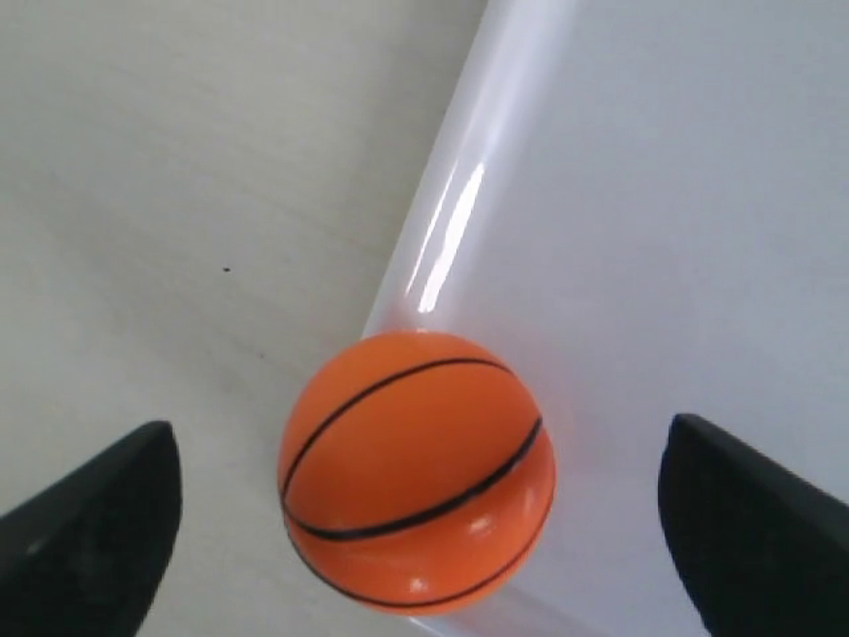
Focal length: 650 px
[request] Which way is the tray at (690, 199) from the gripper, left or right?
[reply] right
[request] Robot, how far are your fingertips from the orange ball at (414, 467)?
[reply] 0.4 centimetres
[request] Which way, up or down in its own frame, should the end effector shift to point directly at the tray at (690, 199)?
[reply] up
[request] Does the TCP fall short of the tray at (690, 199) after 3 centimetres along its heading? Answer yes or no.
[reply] yes
